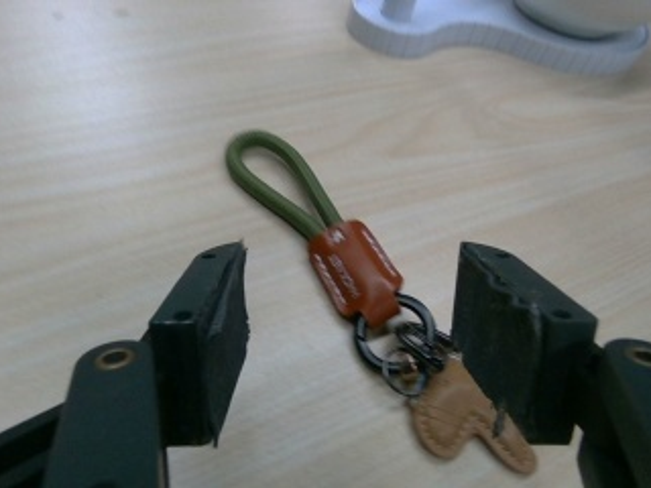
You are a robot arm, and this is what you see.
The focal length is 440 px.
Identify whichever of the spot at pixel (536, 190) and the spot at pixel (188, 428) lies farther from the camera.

The spot at pixel (536, 190) is farther.

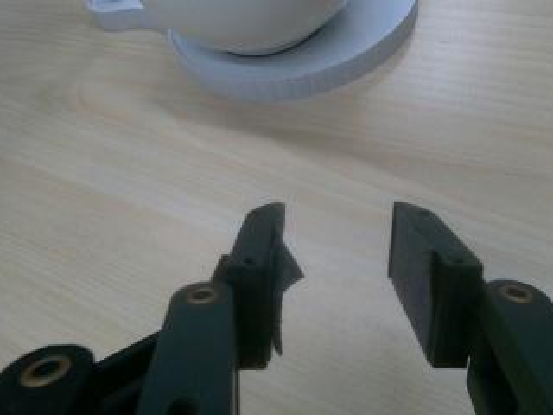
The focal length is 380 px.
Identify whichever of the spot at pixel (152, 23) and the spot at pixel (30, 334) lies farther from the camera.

The spot at pixel (152, 23) is farther.

